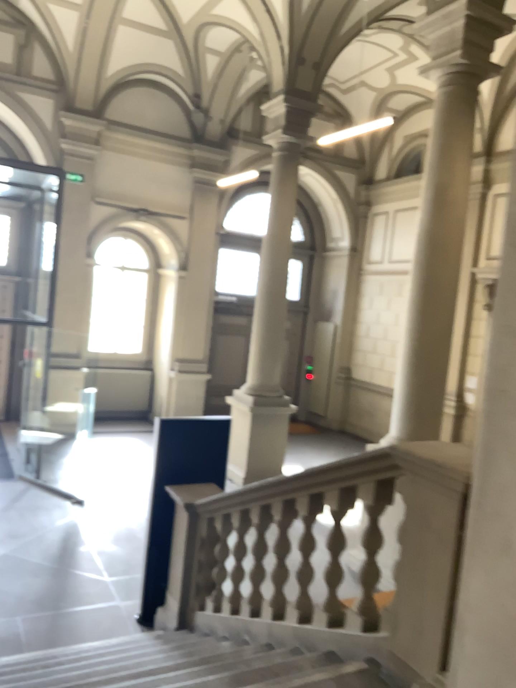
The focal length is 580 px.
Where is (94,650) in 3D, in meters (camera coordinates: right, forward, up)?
(-1.04, 3.70, -2.00)

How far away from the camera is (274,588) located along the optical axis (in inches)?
143

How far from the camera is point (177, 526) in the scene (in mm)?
4777

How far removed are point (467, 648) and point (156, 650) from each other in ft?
7.73

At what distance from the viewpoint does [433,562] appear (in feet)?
7.64

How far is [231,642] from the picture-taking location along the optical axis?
3451mm

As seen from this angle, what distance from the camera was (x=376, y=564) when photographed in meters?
2.77

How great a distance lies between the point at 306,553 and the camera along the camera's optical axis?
11.1 ft

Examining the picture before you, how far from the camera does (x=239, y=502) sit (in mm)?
3957

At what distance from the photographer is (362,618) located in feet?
9.36

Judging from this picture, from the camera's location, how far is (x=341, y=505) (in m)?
3.14

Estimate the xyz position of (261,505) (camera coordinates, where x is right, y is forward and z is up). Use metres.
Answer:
(0.02, 3.72, -1.08)

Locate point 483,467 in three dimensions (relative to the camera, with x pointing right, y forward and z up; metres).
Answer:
(0.71, 1.82, -0.41)

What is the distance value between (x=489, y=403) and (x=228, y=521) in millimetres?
2779
